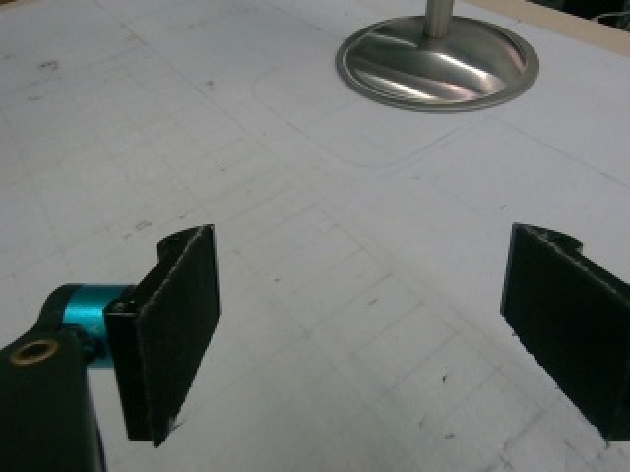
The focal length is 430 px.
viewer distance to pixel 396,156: 25 centimetres.
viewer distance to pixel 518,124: 26 centimetres.
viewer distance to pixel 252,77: 32 centimetres.
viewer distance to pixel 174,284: 8 centimetres.
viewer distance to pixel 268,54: 34 centimetres.
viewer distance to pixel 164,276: 8 centimetres.
